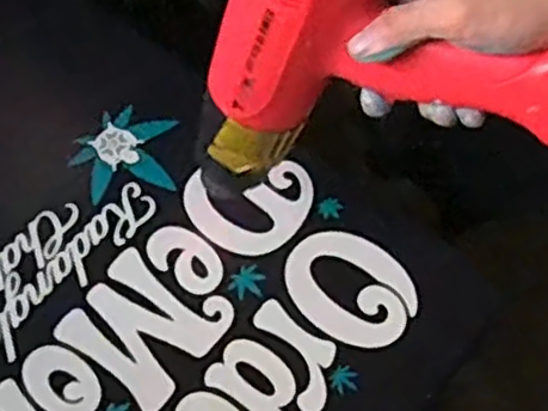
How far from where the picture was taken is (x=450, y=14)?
379mm

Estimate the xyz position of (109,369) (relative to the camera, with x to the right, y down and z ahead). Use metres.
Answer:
(-0.121, 0.121, 0.606)

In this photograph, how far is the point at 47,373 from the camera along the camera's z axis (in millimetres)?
608

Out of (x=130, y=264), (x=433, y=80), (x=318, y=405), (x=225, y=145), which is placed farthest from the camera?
(x=130, y=264)

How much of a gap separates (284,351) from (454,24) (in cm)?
30.4

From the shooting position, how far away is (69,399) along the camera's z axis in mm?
597

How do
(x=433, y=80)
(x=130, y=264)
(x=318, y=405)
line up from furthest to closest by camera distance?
(x=130, y=264) → (x=318, y=405) → (x=433, y=80)

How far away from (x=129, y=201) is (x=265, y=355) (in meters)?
0.175

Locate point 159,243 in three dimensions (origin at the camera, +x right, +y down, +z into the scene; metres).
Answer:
(-0.090, 0.029, 0.646)

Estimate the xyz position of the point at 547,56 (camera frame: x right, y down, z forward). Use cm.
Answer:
(13.5, -7.3, 38.2)

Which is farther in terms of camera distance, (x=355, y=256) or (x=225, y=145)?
(x=355, y=256)

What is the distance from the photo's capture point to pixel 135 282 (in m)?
0.633

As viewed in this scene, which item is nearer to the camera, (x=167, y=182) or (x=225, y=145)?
(x=225, y=145)

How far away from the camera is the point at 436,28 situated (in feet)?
1.259

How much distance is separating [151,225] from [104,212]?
0.041 m

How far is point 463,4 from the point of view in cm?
37.7

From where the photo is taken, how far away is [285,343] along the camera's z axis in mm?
601

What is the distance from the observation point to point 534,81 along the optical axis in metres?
0.390

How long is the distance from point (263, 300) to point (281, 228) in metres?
0.061

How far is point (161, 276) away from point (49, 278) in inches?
3.53

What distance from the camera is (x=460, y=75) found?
407 millimetres

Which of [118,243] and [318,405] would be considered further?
[118,243]

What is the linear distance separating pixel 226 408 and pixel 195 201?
0.559 ft
